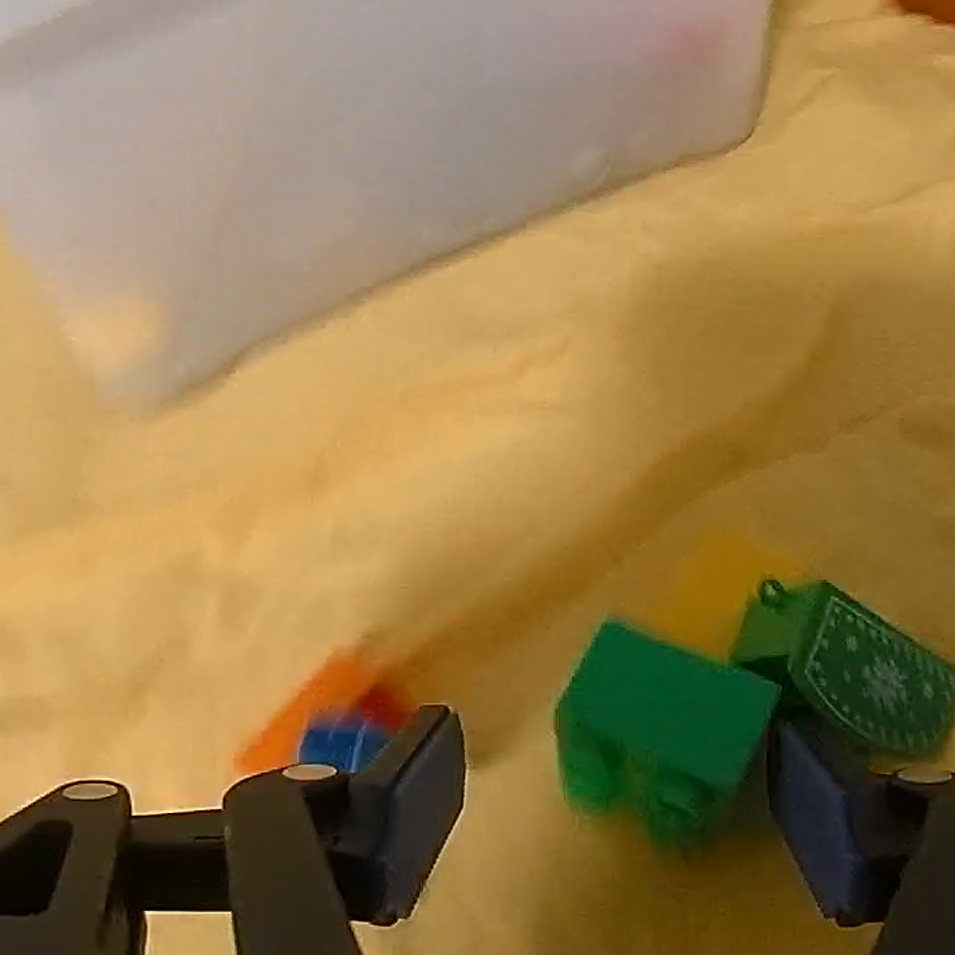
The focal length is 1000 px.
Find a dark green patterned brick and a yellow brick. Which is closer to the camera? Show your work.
Dark green patterned brick: at (861, 670), depth ≈ 15.5 cm
Yellow brick: at (721, 576), depth ≈ 18.3 cm
Comparison: 15.5 < 18.3
Answer: dark green patterned brick
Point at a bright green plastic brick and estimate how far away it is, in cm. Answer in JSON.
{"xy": [659, 736], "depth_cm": 14.8}
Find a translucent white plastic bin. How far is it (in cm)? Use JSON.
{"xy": [373, 20], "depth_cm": 21.5}
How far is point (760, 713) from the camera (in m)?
0.150
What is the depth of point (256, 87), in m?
0.212
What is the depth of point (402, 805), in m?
0.113
